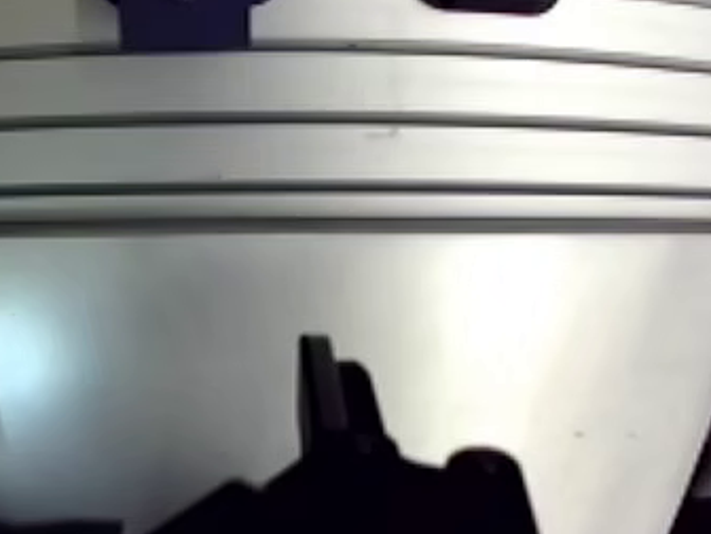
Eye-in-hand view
<question>Guess how far the point at (238, 100) is from the lens. Answer in a sentence.</question>
<answer>Seen from the camera, the point at (238, 100) lies at a depth of 53.0 cm.</answer>
<question>distance from the point at (506, 54) to the point at (64, 518)? Answer in a sentence.</question>
<answer>As the crow flies, the point at (506, 54) to the point at (64, 518) is 52.8 cm.</answer>
<question>What depth would a depth sensor at the camera report for the point at (210, 410)? Answer in a sentence.</question>
<answer>Seen from the camera, the point at (210, 410) lies at a depth of 62.5 cm.</answer>
